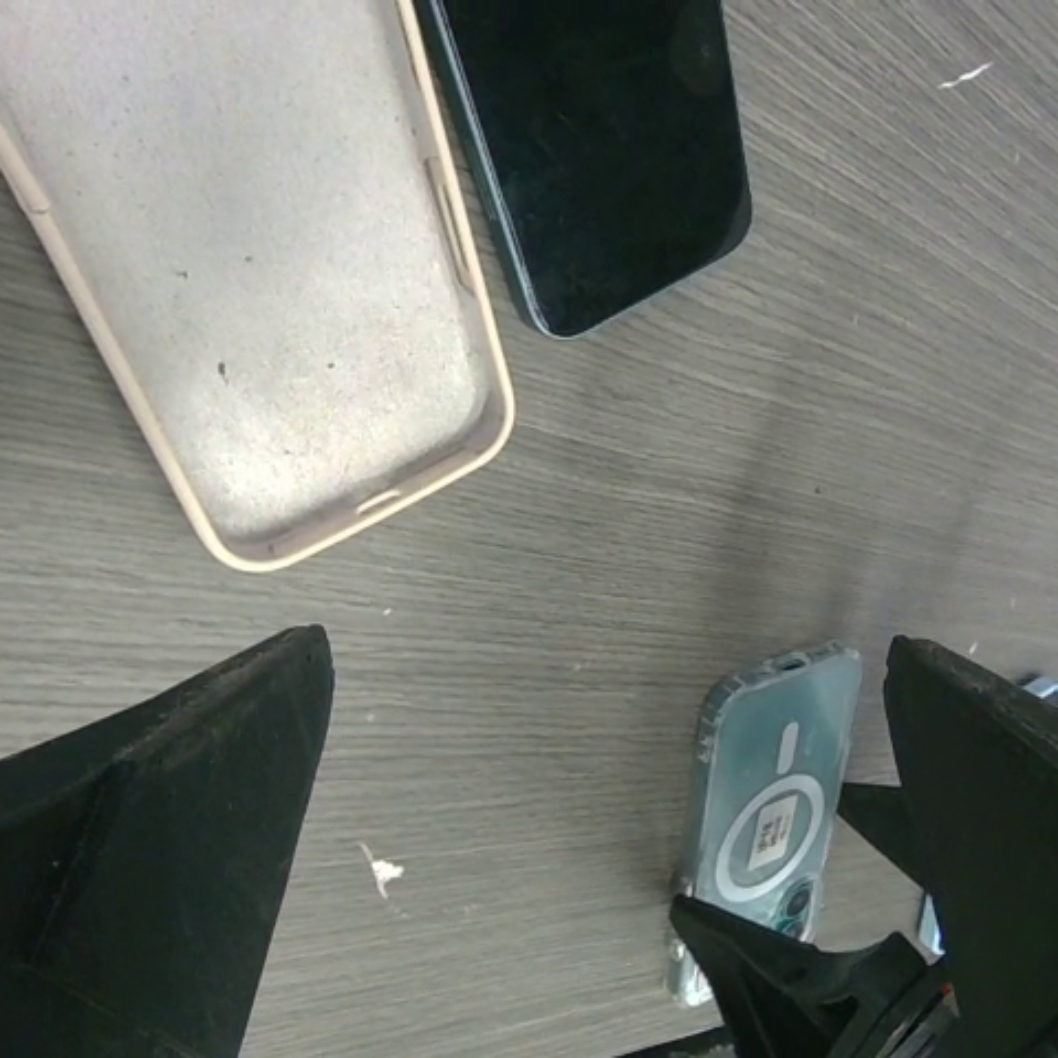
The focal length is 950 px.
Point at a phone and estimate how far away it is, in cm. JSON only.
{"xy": [591, 98], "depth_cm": 21.1}
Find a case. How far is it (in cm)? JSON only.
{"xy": [214, 133], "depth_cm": 17.3}
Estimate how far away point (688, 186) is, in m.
0.23
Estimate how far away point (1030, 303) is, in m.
0.35
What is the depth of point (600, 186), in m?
0.22
